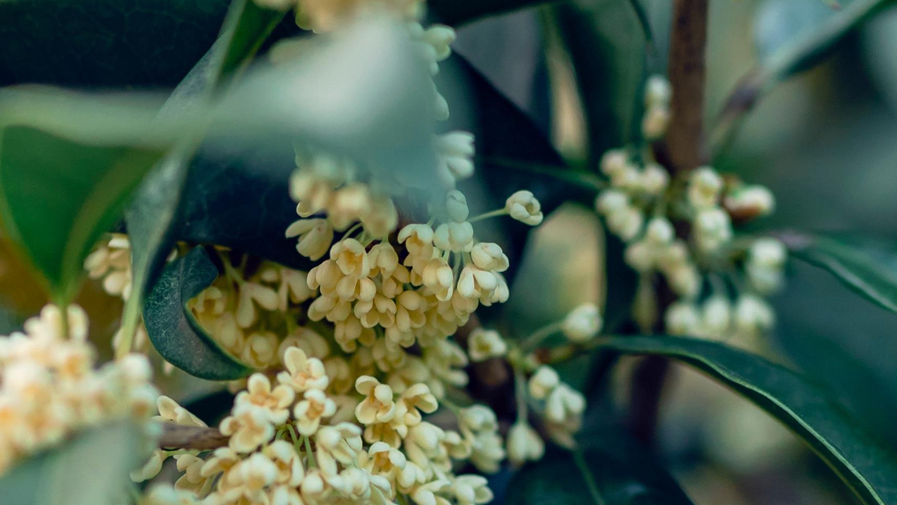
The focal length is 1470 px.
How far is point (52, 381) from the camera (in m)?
0.114
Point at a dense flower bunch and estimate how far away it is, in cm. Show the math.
Position in the image: (692, 234)
Opposite edges: (645, 84), (757, 333)
Apparent size = sqrt((757 - 645)**2 + (333 - 84)**2) = 273 px
True size ~ 3.2 cm
Distance = focal length * true size / apparent size = 1470 * 3.2 / 273 = 17.2 cm
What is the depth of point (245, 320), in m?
0.143
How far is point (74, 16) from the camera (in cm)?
14.3
